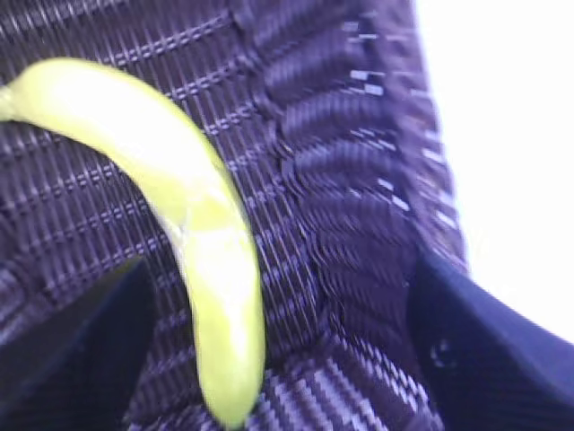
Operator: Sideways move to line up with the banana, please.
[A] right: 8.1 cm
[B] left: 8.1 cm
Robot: B
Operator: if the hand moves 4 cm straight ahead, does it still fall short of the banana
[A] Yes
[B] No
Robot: A
